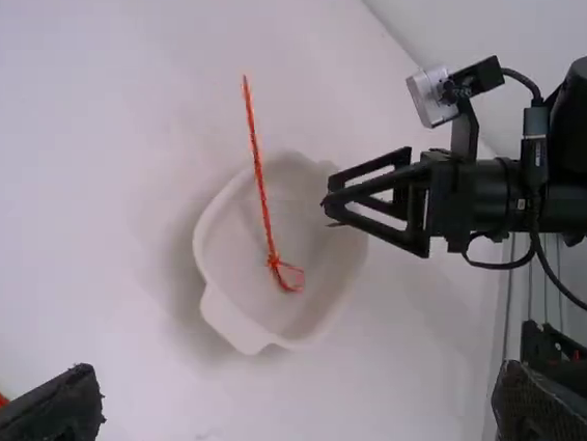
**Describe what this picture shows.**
A black robot arm with a gripper reaches over a white dish on a pale surface, and a red string-like item with a loop at one end lies across the dish.

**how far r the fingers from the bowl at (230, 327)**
It's 20.6 cm.

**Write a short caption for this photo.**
A black robot gripper beside a white dish with a red string-like item across it.

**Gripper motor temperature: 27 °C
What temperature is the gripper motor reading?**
The gripper motor reads 27 °C.

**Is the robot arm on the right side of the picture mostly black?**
Yes, it is.

